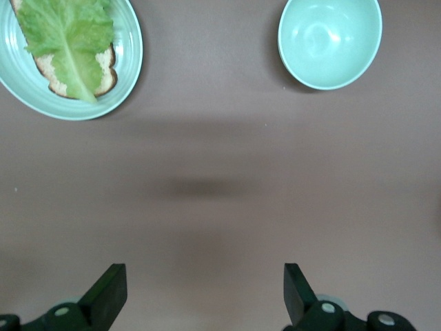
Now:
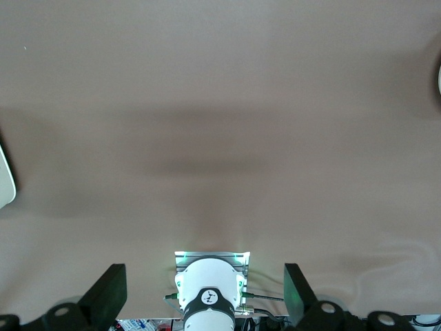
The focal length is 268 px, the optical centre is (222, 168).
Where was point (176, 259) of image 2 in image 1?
out of view
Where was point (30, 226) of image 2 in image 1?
out of view
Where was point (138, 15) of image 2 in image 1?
[147, 159]
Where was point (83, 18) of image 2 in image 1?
[85, 162]
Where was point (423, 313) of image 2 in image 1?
out of view
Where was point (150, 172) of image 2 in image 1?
[149, 313]
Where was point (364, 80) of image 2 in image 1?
[388, 219]
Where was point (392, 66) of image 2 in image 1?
[416, 207]
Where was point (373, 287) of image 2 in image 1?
out of view
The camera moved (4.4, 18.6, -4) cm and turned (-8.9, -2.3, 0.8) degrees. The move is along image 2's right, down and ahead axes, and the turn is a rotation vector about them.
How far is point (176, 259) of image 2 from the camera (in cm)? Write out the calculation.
In image 1: out of view, so can't triangulate
Depth ~ 69.6 cm
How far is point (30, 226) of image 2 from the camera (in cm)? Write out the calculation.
In image 1: out of view, so can't triangulate
Depth ~ 63.6 cm
